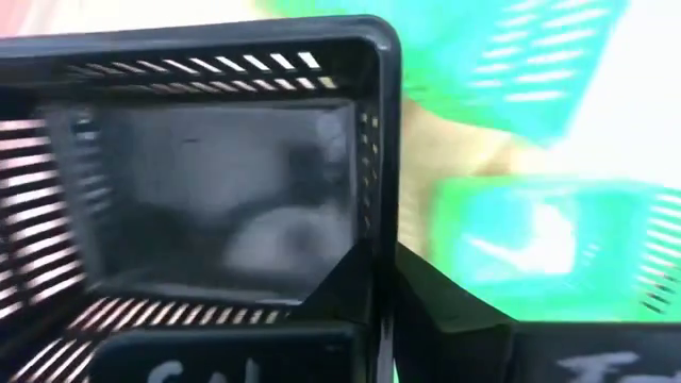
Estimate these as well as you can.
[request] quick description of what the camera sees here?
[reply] A black slotted plastic basket fills the left side, with blurry bright green baskets on a pale surface to the right and dark gripper parts along the bottom edge.
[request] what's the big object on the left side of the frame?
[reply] It's a black plastic basket with slotted sides.
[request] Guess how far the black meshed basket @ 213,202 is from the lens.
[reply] 0.168m
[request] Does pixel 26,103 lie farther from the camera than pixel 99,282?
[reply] nope
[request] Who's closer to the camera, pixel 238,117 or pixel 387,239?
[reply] pixel 387,239
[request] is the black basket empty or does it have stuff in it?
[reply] Looks empty
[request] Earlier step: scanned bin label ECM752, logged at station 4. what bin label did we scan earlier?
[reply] ECM752
